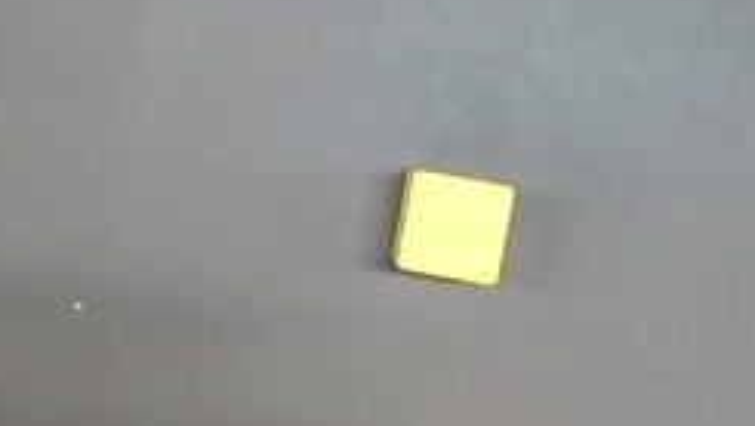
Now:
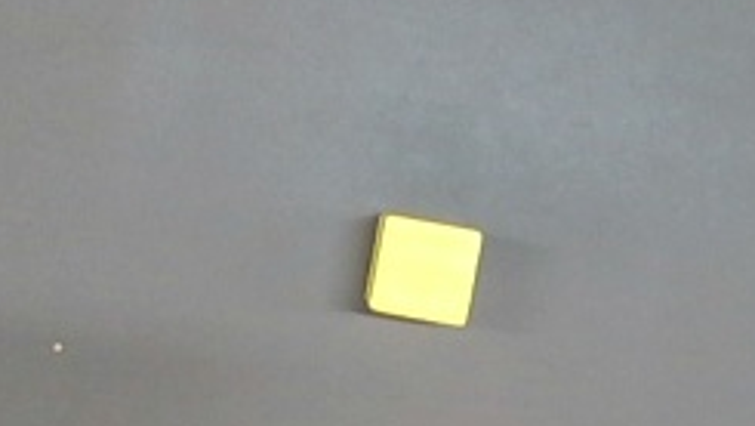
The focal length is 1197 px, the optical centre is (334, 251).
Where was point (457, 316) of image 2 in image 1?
[488, 275]
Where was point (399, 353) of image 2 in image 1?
[427, 313]
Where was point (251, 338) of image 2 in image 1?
[275, 297]
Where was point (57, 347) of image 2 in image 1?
[76, 306]
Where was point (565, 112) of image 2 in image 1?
[601, 64]
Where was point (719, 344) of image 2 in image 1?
out of view
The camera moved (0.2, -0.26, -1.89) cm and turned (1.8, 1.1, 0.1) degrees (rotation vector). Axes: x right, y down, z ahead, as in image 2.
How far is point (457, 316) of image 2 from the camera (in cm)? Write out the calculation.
Same point in image 1: (488, 275)
Lens distortion: small
Without the rotation = (488, 275) rotated by (-1.8, -1.1, -0.1) degrees = (465, 312)
Shift in x = 465 - 457 = 8 px, too small to triangulate
Depth by eye: about 60.7 cm
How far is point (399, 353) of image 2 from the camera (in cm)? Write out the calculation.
Same point in image 1: (427, 313)
Lens distortion: small
Without the rotation = (427, 313) rotated by (-1.8, -1.1, -0.1) degrees = (404, 351)
Shift in x = 404 - 399 = 5 px, too small to triangulate
Depth by eye: about 65.0 cm
